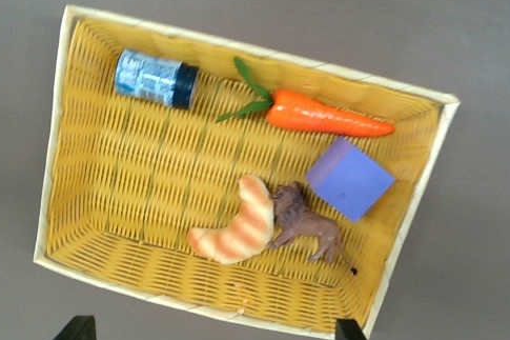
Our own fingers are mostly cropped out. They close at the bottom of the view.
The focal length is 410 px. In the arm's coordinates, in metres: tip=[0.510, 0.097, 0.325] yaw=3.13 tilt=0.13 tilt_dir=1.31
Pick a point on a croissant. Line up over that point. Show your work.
Croissant: at (245, 238)
Where the gripper would land: (243, 165)
Gap right in the image ≈ 0.003 m
Gap up in the image ≈ -0.076 m
Image right, in the arm's axes = (cos(yaw), sin(yaw)) = (cos(3.13), sin(3.13)) = (-1.000, 0.012)
Image up, in the arm's axes = (-sin(yaw), cos(yaw)) = (-0.012, -1.000)
Move = gap right * image right + gap up * image up = 0.003 * (-1.000, 0.012) + (-0.076) * (-0.012, -1.000) = (-0.002, 0.076) m
Goal = tip + move = (0.510, 0.097) + (-0.002, 0.076) = (0.508, 0.173) m
Distance to move = sqrt((-0.002)^2 + 0.076^2) = 0.076 m
Already lined up (within 0.02 m)? 0.076 >= 0.02, so no
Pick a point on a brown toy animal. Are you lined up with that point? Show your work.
Brown toy animal: at (297, 220)
Where the gripper would land: (243, 165)
Gap right in the image ≈ 0.062 m
Gap up in the image ≈ -0.056 m
Image right, in the arm's axes = (cos(yaw), sin(yaw)) = (cos(3.13), sin(3.13)) = (-1.000, 0.012)
Image up, in the arm's axes = (-sin(yaw), cos(yaw)) = (-0.012, -1.000)
Move = gap right * image right + gap up * image up = 0.062 * (-1.000, 0.012) + (-0.056) * (-0.012, -1.000) = (-0.061, 0.057) m
Goal = tip + move = (0.510, 0.097) + (-0.061, 0.057) = (0.449, 0.154) m
Distance to move = sqrt((-0.061)^2 + 0.057^2) = 0.083 m
Lined up (within 0.02 m)? 0.083 >= 0.02, so no
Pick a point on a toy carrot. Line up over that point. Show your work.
Toy carrot: at (291, 110)
Where the gripper would land: (243, 165)
Gap right in the image ≈ 0.053 m
Gap up in the image ≈ 0.067 m
Image right, in the arm's axes = (cos(yaw), sin(yaw)) = (cos(3.13), sin(3.13)) = (-1.000, 0.012)
Image up, in the arm's axes = (-sin(yaw), cos(yaw)) = (-0.012, -1.000)
Move = gap right * image right + gap up * image up = 0.053 * (-1.000, 0.012) + 0.067 * (-0.012, -1.000) = (-0.054, -0.066) m
Goal = tip + move = (0.510, 0.097) + (-0.054, -0.066) = (0.456, 0.031) m
Distance to move = sqrt((-0.054)^2 + (-0.066)^2) = 0.085 m
Already lined up (within 0.02 m)? 0.085 >= 0.02, so no
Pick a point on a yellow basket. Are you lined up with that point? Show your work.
Yellow basket: at (142, 172)
Where the gripper would land: (243, 165)
Gap right in the image ≈ -0.119 m
Gap up in the image ≈ -0.007 m
Image right, in the arm's axes = (cos(yaw), sin(yaw)) = (cos(3.13), sin(3.13)) = (-1.000, 0.012)
Image up, in the arm's axes = (-sin(yaw), cos(yaw)) = (-0.012, -1.000)
Move = gap right * image right + gap up * image up = -0.119 * (-1.000, 0.012) + (-0.007) * (-0.012, -1.000) = (0.119, 0.006) m
Goal = tip + move = (0.510, 0.097) + (0.119, 0.006) = (0.629, 0.103) m
Distance to move = sqrt(0.119^2 + 0.006^2) = 0.119 m
Lined up (within 0.02 m)? 0.119 >= 0.02, so no
